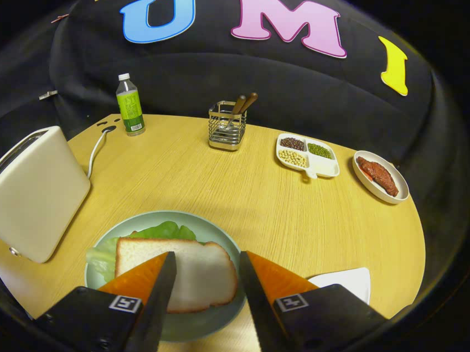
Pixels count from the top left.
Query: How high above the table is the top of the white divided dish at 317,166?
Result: ~2.1 cm
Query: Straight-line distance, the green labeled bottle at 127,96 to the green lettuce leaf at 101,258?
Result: ~44.1 cm
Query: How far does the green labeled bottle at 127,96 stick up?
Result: ~19.6 cm
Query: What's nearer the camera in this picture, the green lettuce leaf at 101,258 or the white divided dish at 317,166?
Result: the green lettuce leaf
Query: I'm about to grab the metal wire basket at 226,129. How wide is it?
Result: ~8.5 cm
